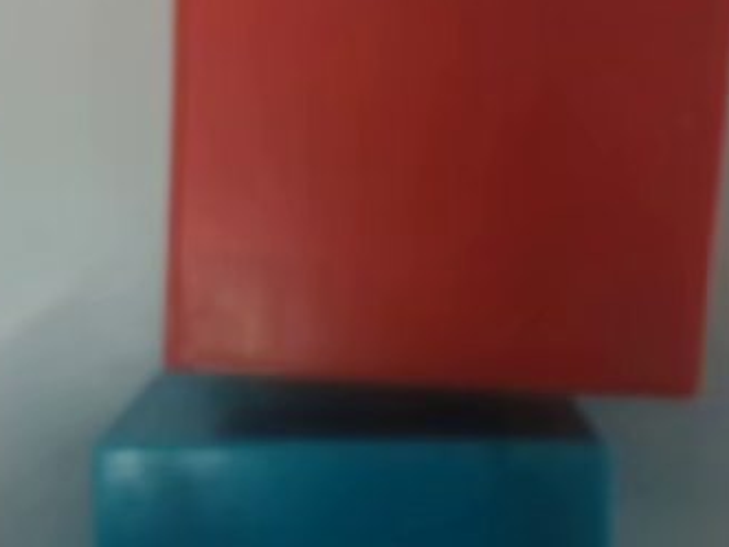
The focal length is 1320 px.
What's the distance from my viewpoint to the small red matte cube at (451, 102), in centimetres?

The camera is 10.1 cm from the small red matte cube at (451, 102).

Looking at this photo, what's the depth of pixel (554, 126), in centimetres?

The depth is 10.2 cm.

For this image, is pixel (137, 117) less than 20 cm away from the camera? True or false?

True.

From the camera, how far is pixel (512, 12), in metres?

0.101 m.

